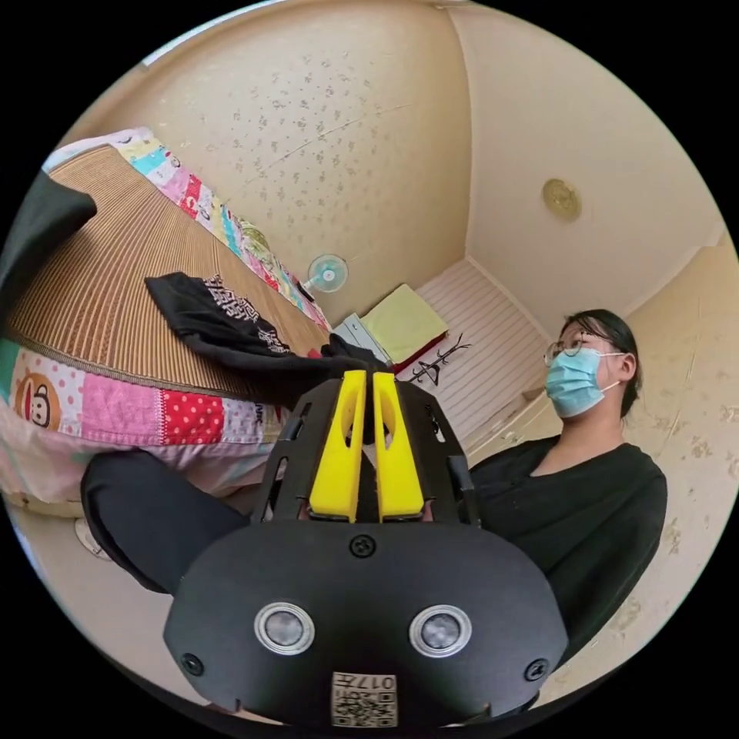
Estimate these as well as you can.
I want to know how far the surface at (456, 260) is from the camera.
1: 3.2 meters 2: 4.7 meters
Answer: 1: 3.2 meters
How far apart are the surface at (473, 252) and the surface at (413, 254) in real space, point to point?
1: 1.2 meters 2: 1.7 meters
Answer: 1: 1.2 meters
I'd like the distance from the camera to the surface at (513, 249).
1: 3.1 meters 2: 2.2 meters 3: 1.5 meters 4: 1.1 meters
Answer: 2: 2.2 meters
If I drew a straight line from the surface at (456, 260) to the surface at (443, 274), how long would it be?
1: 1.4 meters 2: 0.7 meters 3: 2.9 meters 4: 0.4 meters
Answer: 4: 0.4 meters
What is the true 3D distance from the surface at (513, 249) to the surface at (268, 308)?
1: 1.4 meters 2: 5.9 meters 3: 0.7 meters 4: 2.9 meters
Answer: 4: 2.9 meters
